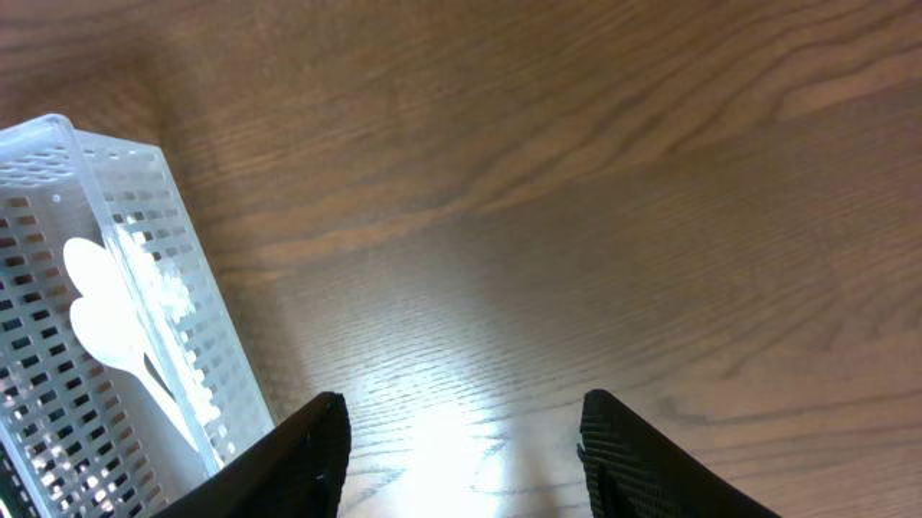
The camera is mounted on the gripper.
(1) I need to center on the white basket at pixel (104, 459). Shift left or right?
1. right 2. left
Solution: 2.
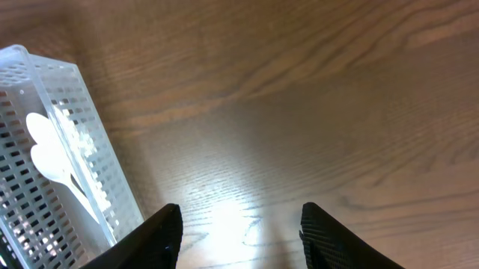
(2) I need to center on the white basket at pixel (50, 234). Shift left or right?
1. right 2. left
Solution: 2.
